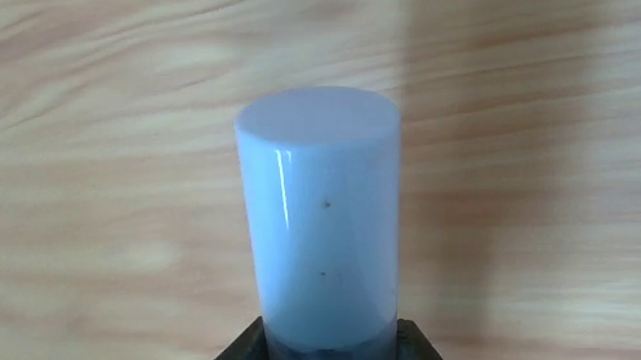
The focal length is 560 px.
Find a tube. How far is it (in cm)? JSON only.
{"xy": [319, 133], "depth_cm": 9.9}
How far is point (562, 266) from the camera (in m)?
0.163
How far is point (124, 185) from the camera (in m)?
0.197
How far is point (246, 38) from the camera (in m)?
0.155
